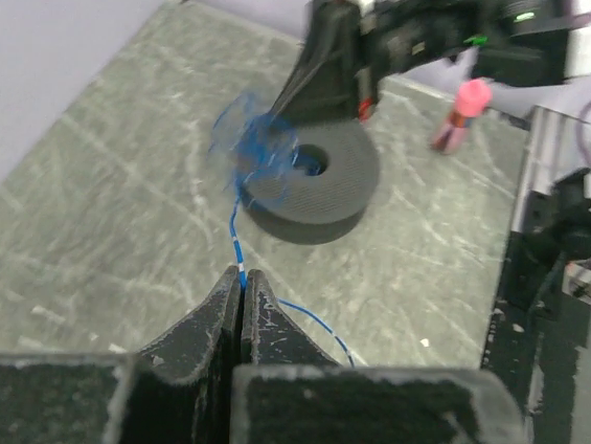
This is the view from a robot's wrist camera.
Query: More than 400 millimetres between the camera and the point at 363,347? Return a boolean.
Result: true
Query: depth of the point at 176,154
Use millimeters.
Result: 686
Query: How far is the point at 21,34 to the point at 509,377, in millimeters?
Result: 777
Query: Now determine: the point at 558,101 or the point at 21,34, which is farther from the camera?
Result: point at 558,101
